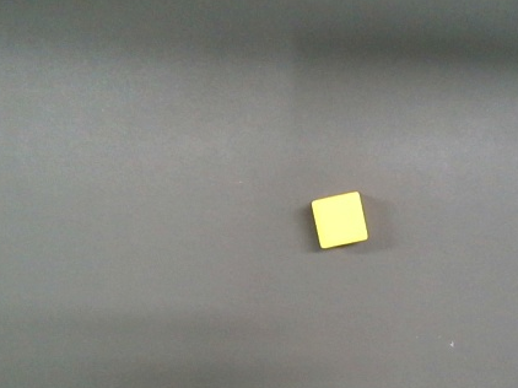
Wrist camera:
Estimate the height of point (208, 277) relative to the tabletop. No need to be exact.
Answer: 0 millimeters
